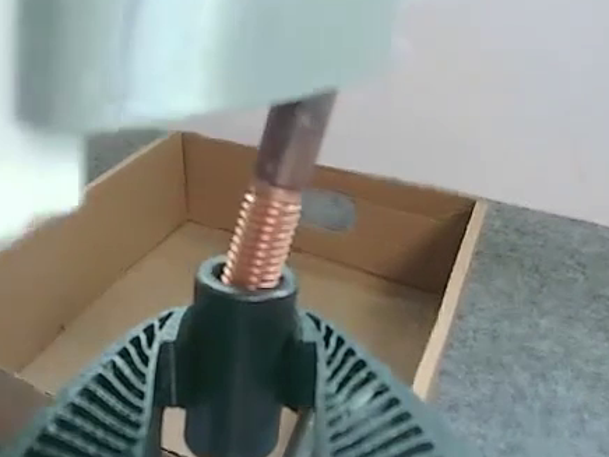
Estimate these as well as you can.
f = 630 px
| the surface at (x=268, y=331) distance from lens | 109 mm |
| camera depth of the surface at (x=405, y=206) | 312 mm |
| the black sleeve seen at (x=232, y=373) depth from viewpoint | 111 mm |
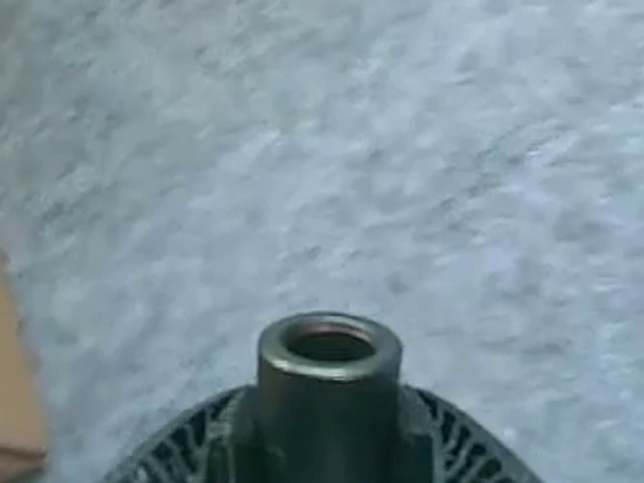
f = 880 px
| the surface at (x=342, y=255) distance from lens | 206 mm |
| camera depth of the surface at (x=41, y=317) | 236 mm |
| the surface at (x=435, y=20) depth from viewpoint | 219 mm |
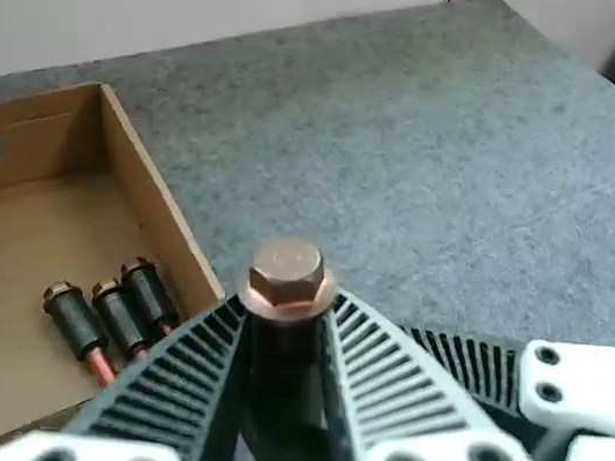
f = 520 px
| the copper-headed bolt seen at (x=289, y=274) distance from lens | 105 mm |
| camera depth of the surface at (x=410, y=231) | 380 mm |
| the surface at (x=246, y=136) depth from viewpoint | 393 mm |
